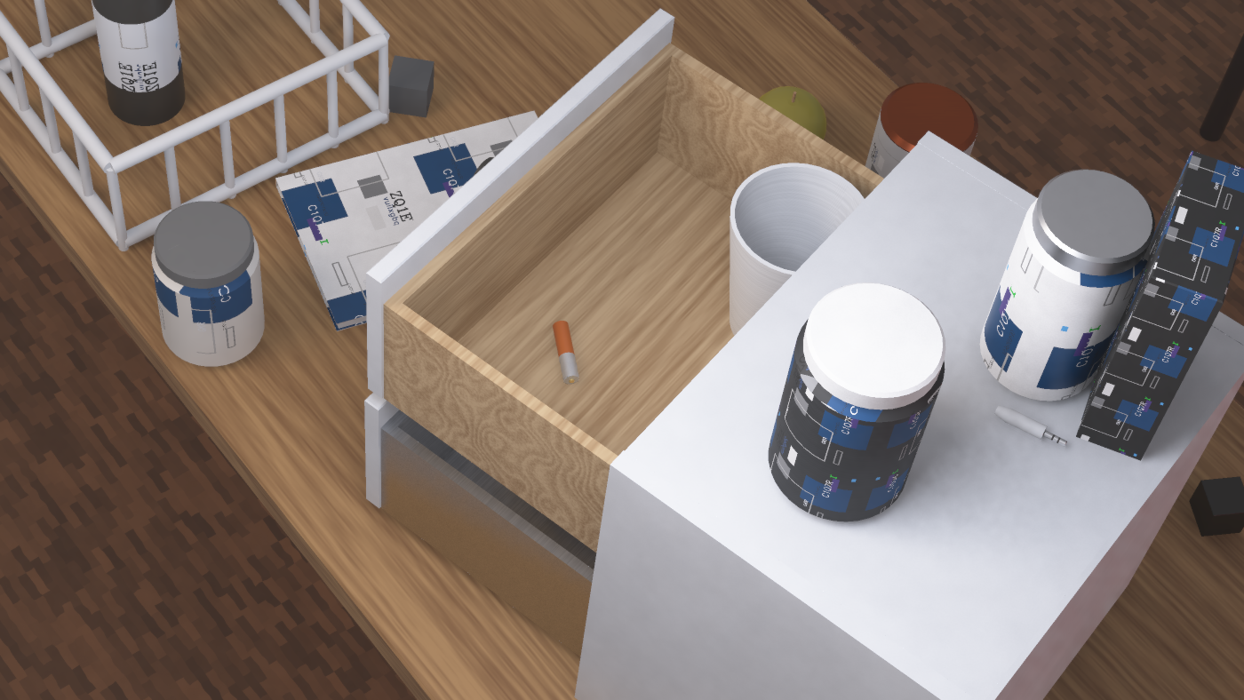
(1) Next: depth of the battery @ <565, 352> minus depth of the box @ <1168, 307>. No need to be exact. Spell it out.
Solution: twenty-seven centimetres
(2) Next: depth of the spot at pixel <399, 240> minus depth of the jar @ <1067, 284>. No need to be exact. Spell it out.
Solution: forty-eight centimetres
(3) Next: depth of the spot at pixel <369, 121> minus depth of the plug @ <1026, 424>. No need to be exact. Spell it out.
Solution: forty-six centimetres
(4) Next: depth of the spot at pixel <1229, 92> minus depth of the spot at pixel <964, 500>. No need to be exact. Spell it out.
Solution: one hundred forty-two centimetres
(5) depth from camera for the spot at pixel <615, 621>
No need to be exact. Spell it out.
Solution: one hundred thirty-six centimetres
